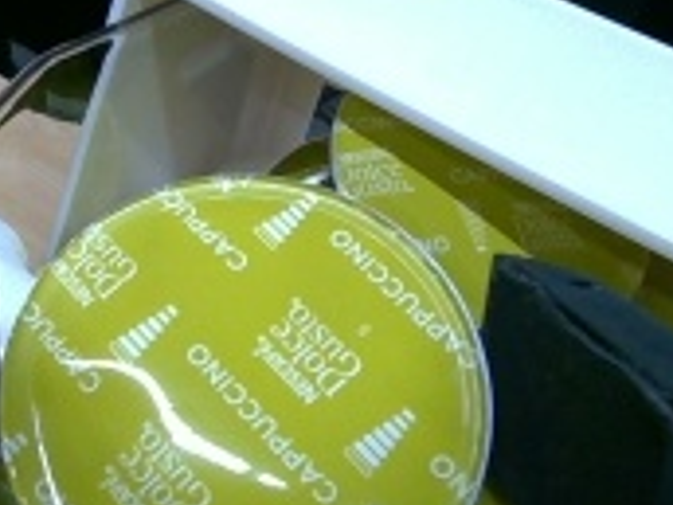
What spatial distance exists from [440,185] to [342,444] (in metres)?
0.06

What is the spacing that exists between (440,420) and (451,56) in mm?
76

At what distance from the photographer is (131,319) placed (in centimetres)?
8.8

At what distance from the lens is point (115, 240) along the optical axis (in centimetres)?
9.1

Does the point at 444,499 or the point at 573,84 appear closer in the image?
the point at 444,499

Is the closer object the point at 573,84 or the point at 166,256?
the point at 166,256

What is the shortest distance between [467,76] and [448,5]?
25 mm

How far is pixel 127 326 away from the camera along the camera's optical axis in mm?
87

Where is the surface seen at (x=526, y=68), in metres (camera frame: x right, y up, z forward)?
(0.030, 0.030, 0.149)

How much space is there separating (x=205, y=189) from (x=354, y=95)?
0.05 metres

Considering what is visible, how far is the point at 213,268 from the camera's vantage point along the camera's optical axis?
9.1cm

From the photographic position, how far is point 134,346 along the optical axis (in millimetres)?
86

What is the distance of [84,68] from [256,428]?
0.08 m

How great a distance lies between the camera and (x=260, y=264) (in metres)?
0.09

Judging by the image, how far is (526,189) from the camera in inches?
5.30

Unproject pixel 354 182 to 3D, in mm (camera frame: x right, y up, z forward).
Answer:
(2, 11, 134)

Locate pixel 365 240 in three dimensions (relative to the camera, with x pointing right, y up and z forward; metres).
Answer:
(0.003, 0.001, 0.093)

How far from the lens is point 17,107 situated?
128 millimetres

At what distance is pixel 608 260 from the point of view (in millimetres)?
132

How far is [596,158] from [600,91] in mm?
23
